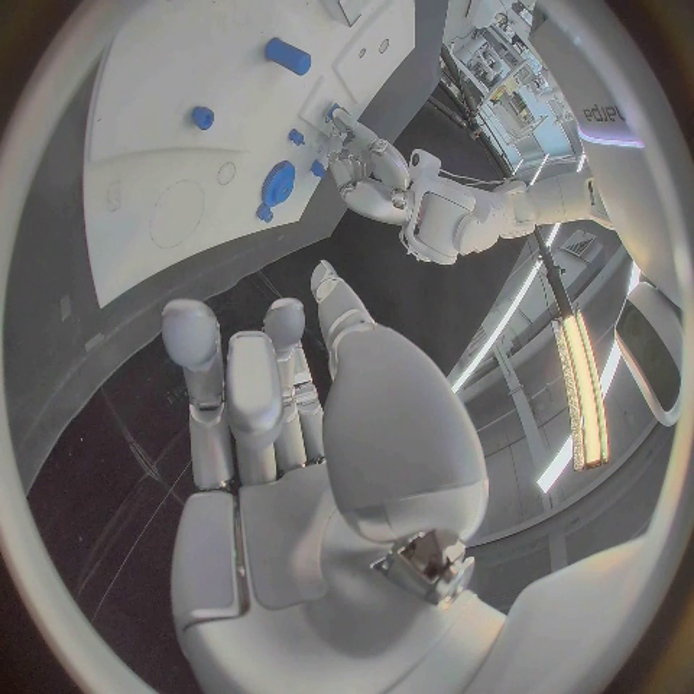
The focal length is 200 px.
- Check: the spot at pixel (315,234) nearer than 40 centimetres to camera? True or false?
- False.
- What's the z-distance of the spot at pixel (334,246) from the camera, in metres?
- 1.072 metres.
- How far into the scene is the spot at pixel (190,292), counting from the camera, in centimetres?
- 23.2 centimetres.
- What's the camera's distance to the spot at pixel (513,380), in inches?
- 64.3 inches.
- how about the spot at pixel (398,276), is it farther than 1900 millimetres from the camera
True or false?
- False.
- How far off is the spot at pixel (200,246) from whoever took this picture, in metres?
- 0.193 metres.
